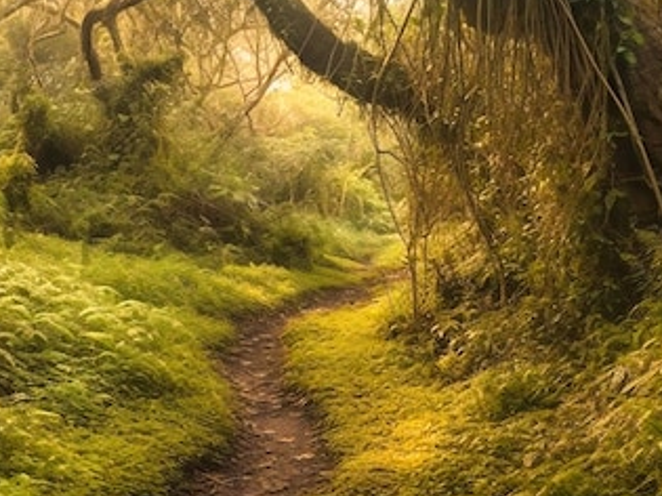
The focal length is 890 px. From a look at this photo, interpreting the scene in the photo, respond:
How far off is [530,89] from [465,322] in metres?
2.20

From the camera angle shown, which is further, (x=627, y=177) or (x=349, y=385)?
(x=349, y=385)

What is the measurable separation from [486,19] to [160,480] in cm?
371

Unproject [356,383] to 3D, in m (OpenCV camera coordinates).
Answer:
(0.21, 1.17, 7.80)

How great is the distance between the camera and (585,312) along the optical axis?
6.55 meters

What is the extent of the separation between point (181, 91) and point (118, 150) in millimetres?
1644

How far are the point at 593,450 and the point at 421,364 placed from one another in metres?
2.83

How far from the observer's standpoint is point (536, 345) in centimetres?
678

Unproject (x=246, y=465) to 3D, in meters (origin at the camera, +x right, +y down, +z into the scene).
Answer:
(-0.60, 1.57, 6.37)

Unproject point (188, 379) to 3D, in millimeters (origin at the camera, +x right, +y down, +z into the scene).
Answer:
(-1197, 1104, 7393)

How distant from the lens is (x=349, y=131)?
2545 centimetres

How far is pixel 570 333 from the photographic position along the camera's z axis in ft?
21.7

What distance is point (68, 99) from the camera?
14.9 meters

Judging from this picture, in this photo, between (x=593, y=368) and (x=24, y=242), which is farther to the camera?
(x=24, y=242)

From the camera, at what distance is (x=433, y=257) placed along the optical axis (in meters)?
9.26

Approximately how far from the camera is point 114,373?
6.92 m

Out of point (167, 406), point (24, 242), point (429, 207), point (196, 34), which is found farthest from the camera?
point (196, 34)

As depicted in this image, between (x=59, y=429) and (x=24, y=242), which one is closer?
(x=59, y=429)

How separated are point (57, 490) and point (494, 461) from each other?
101 inches

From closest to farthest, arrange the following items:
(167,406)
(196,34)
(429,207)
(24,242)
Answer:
(167,406)
(429,207)
(24,242)
(196,34)

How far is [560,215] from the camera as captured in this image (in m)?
6.96

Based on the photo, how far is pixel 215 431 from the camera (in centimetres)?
668

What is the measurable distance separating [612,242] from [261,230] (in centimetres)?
904
